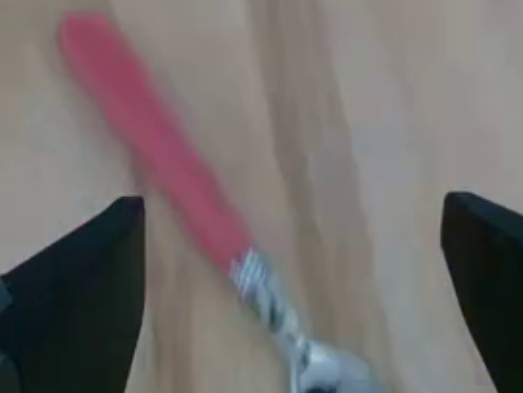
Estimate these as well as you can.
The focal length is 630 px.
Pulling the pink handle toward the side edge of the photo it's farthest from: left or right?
right
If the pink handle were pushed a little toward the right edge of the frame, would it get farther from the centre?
no
